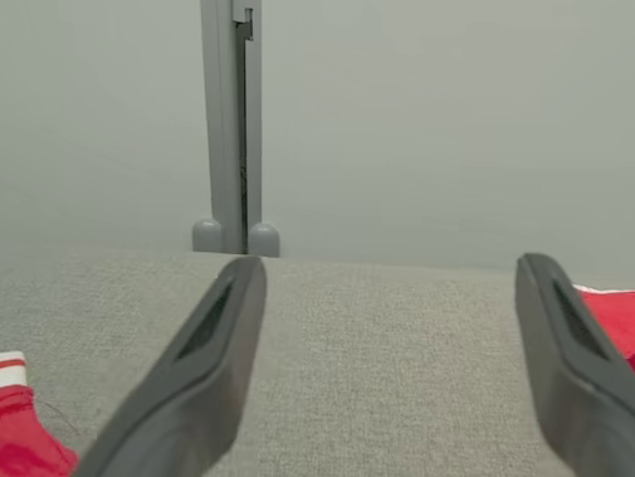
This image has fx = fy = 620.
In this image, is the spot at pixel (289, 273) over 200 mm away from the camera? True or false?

true

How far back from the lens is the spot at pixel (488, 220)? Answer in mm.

approximately 778 mm

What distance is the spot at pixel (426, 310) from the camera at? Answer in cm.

approximately 40.4 cm

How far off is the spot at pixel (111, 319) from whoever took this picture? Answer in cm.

approximately 37.1 cm

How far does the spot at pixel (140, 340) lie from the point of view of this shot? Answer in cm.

approximately 35.1 cm

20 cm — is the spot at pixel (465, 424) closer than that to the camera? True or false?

false

